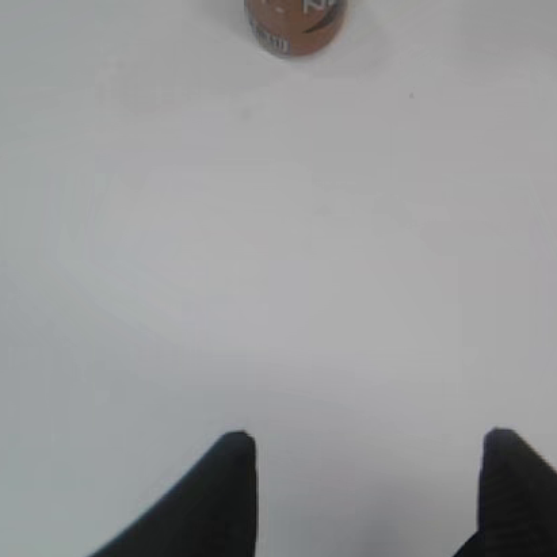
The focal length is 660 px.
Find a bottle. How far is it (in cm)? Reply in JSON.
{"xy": [293, 27], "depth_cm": 35.9}
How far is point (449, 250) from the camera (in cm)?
39.8
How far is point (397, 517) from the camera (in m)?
0.38
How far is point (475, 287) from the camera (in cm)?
39.8
